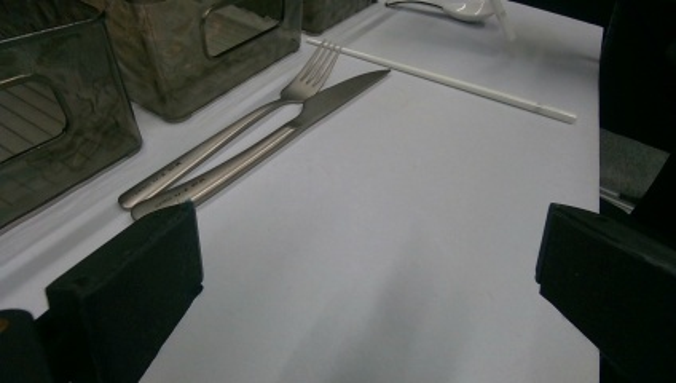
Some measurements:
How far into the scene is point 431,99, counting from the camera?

About 28.8 centimeters.

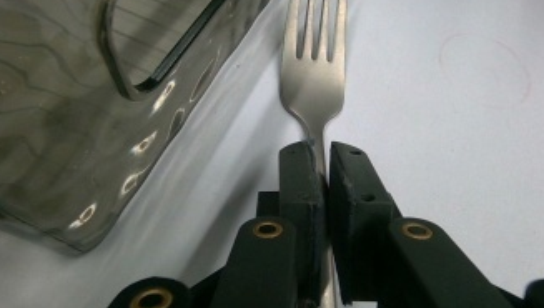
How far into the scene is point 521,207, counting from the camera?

About 11.9 centimeters.

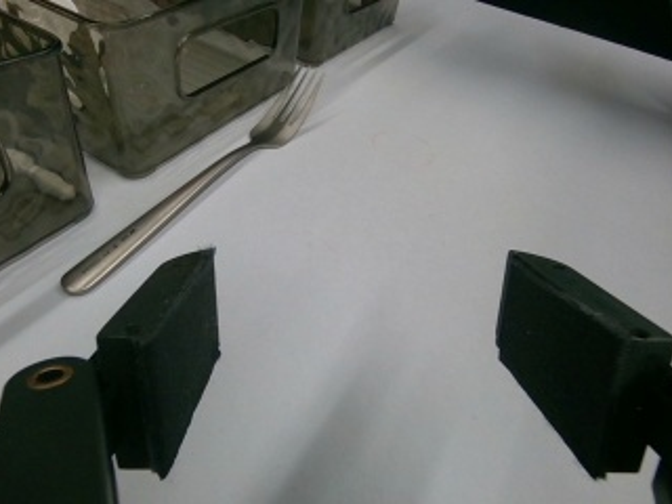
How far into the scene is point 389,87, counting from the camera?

About 34.2 centimeters.

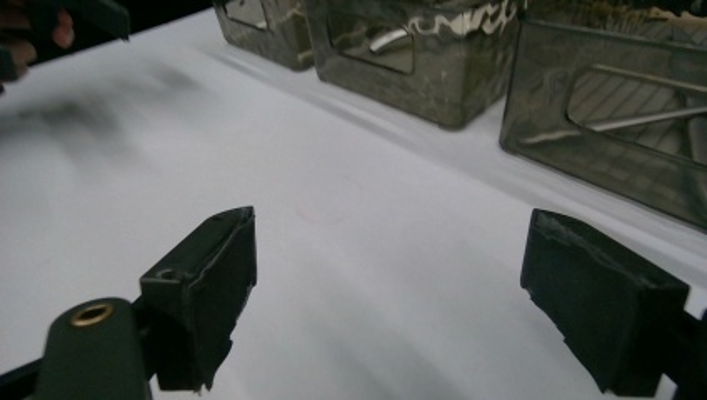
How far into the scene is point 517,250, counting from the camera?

About 16.4 centimeters.

